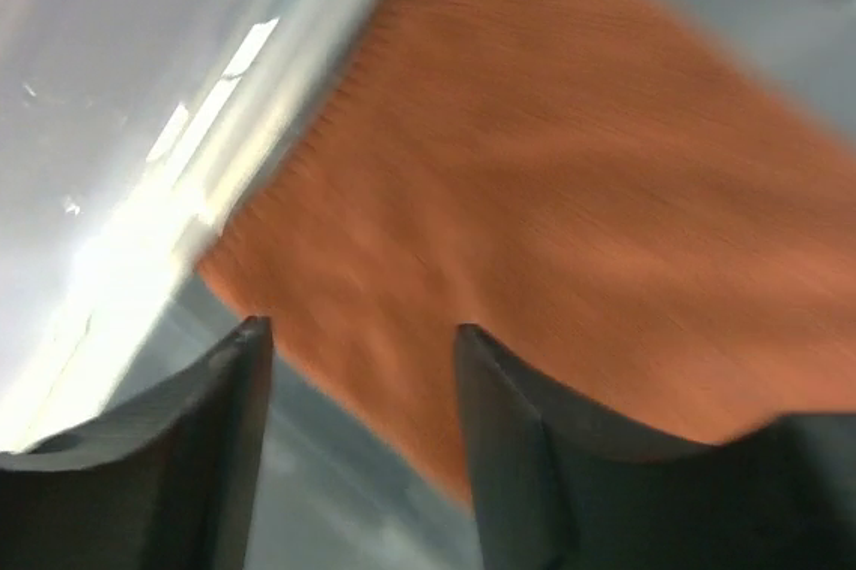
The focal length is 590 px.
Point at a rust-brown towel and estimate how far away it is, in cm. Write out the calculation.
Pixel: (536, 163)
Endpoints: (420, 470), (724, 61)
Size in pixels = sqrt((724 - 420)^2 + (470 - 61)^2) = 510 px
True size: about 13.6 cm
Depth = focal length * true size / size in pixels = 590 * 13.6 / 510 = 15.7 cm
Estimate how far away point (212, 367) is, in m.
0.11
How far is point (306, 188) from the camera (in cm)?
16.6
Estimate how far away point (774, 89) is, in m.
0.14
